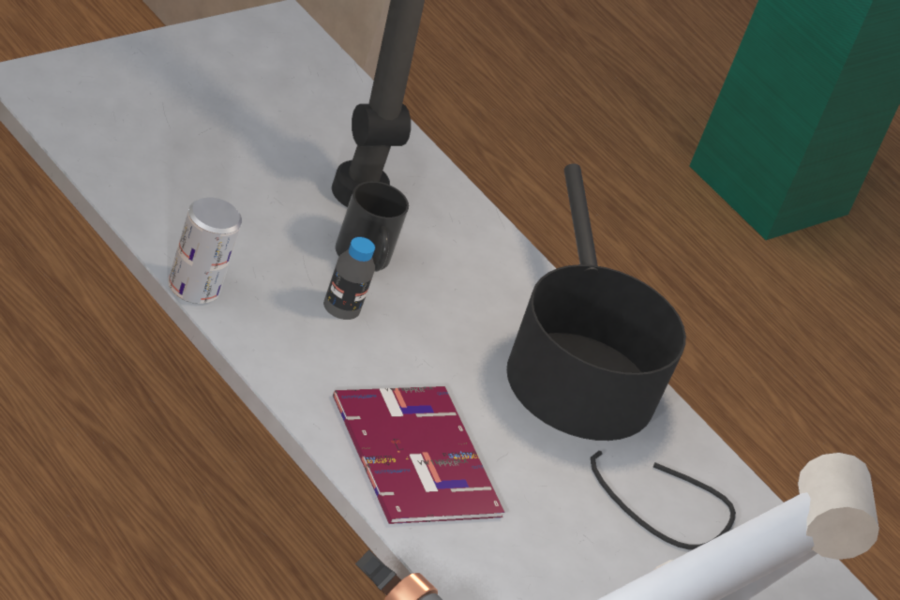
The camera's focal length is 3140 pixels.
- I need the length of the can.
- 0.13 metres.
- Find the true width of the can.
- 0.06 metres.
